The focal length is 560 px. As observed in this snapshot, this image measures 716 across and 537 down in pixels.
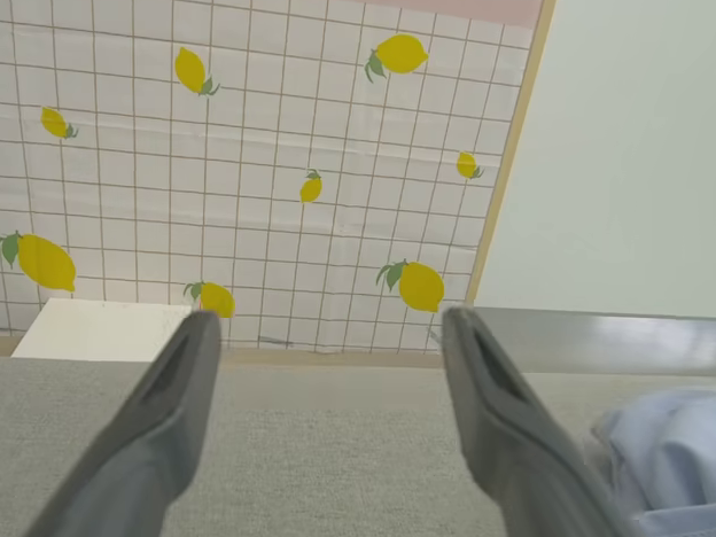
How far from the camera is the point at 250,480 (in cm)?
28.7

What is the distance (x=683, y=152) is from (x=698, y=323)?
1.493 ft

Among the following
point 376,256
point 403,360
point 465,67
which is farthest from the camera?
point 403,360

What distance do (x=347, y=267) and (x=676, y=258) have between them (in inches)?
30.57

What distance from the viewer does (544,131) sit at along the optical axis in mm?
1065

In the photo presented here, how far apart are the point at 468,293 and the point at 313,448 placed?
67.9 cm

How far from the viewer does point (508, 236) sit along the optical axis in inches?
44.83

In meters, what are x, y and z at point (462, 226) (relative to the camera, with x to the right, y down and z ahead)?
(0.164, -0.067, 0.909)

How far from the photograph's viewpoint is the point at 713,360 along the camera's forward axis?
134.7cm

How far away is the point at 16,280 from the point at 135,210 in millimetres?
219

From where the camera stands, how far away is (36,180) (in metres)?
0.746

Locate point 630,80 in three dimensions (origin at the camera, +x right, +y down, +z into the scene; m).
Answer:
(0.488, -0.339, 1.057)

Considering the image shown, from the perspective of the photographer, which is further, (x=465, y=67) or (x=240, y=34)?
(x=465, y=67)

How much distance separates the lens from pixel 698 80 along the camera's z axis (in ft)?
3.553

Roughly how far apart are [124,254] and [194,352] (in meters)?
0.797

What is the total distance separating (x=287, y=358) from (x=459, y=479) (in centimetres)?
65.9

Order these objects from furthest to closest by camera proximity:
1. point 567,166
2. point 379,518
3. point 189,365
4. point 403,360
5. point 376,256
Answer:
1. point 567,166
2. point 403,360
3. point 376,256
4. point 379,518
5. point 189,365

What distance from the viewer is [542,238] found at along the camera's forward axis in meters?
1.161

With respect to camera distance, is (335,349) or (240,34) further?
(335,349)

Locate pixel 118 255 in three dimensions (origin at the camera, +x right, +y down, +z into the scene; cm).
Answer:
(-36.2, -2.1, 81.5)

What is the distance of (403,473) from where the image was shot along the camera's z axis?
312 millimetres

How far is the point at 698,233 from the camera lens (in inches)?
48.49

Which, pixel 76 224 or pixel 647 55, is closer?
pixel 76 224
